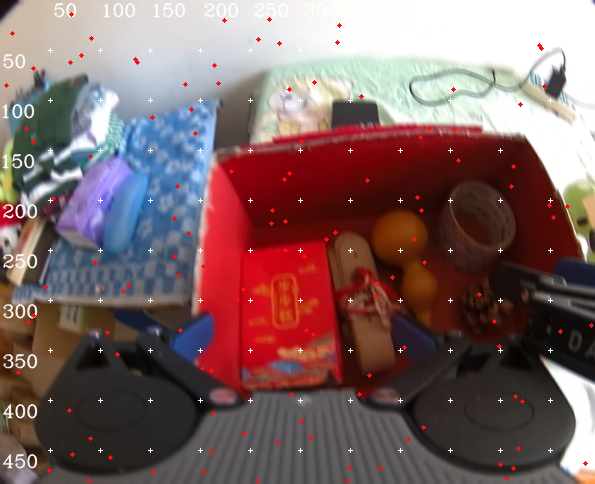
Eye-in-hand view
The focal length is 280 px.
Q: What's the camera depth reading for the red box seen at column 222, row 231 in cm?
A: 21.0 cm
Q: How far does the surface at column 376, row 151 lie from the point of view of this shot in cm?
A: 21.4 cm
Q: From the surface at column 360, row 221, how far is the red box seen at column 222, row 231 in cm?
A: 16.0 cm
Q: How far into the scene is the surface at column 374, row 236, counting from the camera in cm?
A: 25.5 cm
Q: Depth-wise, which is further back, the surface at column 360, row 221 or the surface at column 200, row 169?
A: The surface at column 200, row 169
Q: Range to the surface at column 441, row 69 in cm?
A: 44.6 cm
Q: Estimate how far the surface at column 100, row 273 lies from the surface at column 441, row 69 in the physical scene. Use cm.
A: 74.0 cm
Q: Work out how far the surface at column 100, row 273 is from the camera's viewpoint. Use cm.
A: 34.1 cm
